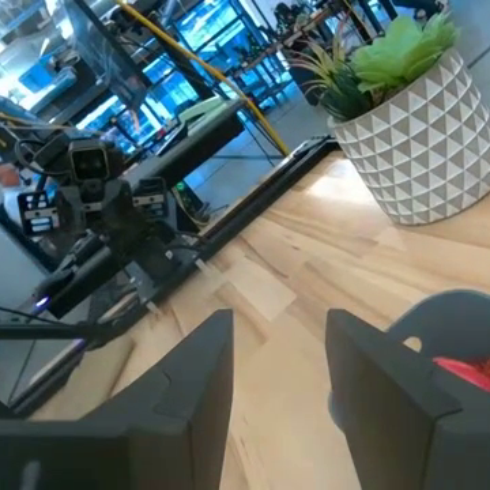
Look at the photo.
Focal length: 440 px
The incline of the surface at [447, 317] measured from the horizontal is 80 deg.
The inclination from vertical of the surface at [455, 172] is 1 deg.
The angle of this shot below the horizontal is 20 deg.
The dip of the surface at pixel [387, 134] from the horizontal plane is 88 deg.
